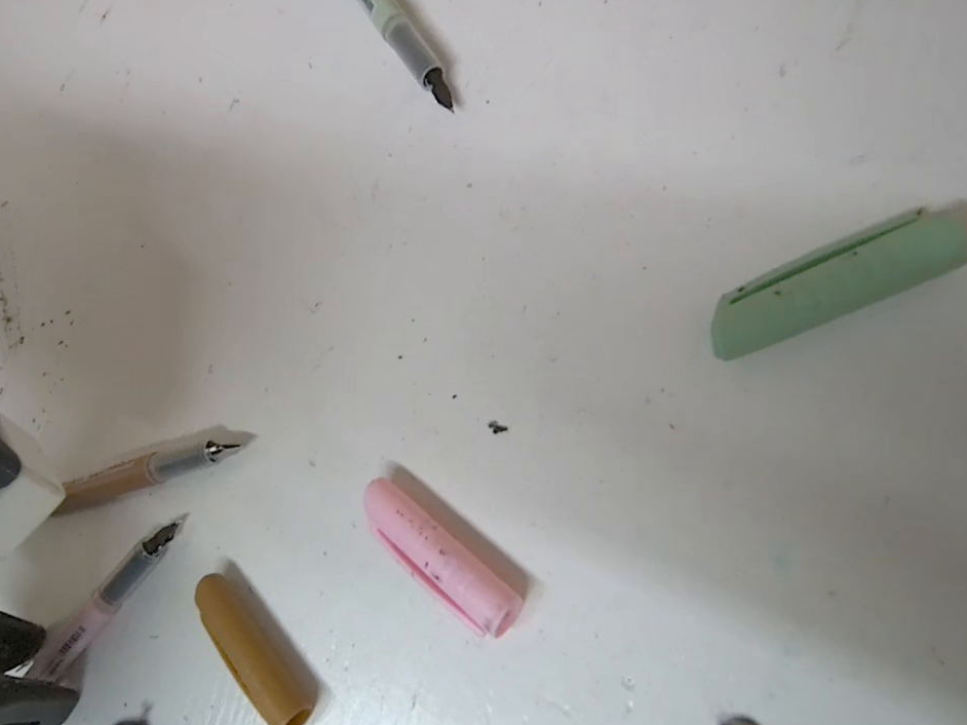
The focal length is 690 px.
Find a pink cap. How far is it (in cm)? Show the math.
Pixel: (445, 560)
Edges: (364, 496), (511, 625)
Size in pixels = √((511 - 364)² + (625 - 496)²) = 196 px
Actual size ≈ 5.8 cm
Distance from the camera = focal length × actual size / size in pixels = 690 × 5.8 / 196 = 20.4 cm
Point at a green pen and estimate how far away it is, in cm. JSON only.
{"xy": [374, 4], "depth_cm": 26.7}
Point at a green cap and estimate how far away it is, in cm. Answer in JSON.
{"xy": [845, 280], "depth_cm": 17.1}
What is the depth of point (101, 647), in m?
0.274
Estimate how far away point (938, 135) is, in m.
0.175
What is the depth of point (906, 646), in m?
0.156
